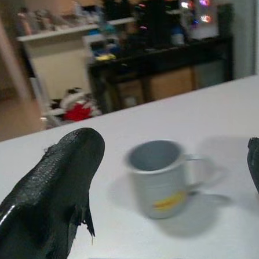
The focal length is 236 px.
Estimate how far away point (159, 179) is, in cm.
27.3
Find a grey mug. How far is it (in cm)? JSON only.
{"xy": [158, 180], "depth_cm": 27.3}
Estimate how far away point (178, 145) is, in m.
0.32
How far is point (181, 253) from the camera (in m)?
0.26
